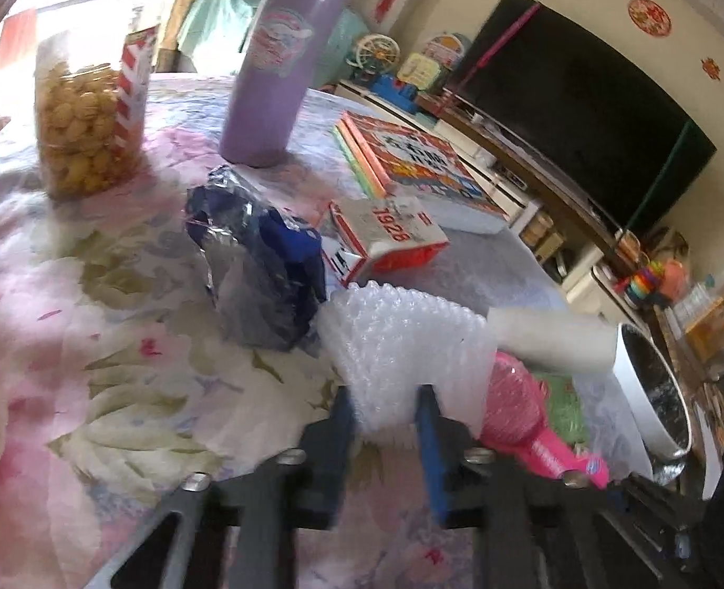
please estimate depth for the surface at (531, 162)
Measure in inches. Roughly 47.4 inches.
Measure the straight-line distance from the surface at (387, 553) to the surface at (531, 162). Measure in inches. Around 58.5 inches, point to point.
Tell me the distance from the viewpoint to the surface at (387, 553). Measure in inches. I'd say 4.1 inches.
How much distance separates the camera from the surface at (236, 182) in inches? I'd say 6.1 inches.
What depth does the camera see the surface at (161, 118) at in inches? Close to 10.1 inches.
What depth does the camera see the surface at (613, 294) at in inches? Somewhere near 42.9 inches.
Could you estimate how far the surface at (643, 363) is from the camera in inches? Depth: 13.4 inches.
